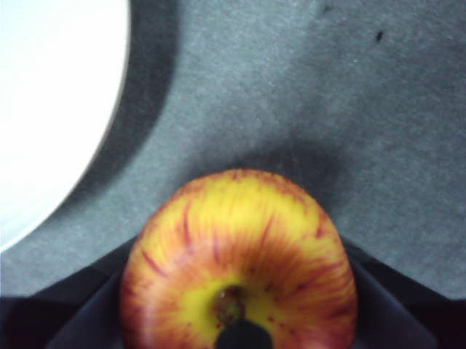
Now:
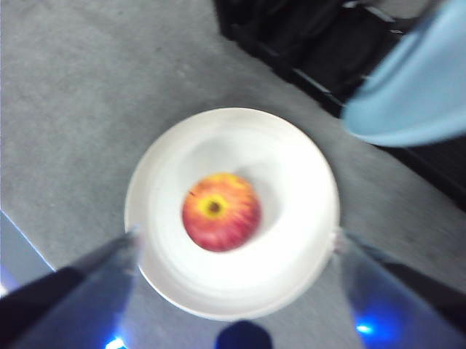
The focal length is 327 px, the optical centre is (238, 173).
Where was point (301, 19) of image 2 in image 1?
out of view
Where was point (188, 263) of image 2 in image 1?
out of view
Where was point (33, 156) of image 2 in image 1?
out of view
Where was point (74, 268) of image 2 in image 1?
on the gripper
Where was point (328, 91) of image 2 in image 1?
out of view
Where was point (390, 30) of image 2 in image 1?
out of view
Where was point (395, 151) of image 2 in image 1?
out of view
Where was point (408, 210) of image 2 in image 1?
out of view
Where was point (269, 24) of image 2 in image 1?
out of view
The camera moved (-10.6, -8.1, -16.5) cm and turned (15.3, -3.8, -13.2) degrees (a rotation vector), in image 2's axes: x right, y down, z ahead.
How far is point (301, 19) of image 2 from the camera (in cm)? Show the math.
Match in image 1: out of view, so can't triangulate
Depth by eye: about 34.3 cm
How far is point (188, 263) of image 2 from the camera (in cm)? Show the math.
Match in image 1: out of view, so can't triangulate
Depth by eye: about 31.5 cm
